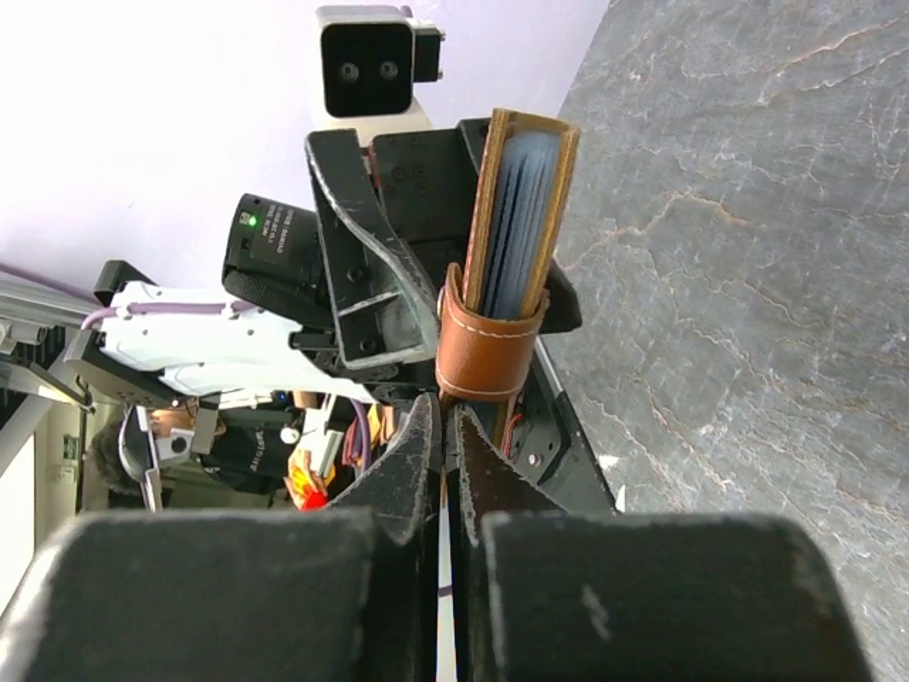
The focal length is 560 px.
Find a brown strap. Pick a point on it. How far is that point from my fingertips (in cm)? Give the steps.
Where the fingertips would meet: pixel (444, 409), depth ≈ 14.9 cm
Brown strap: pixel (485, 355), depth ≈ 12.8 cm
Ahead = object depth - fingertip depth = 12.8 - 14.9 = -2.1 cm
Right of the fingertips ≈ 1.0 cm
Down from the fingertips ≈ -1.5 cm
Total distance = sqrt(ahead^2 + right^2 + down^2) = sqrt((-2.1)^2 + 1.0^2 + (-1.5)^2) = 2.8 cm
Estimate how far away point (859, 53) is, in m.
0.270
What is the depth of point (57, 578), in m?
0.032
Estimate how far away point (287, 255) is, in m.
0.305
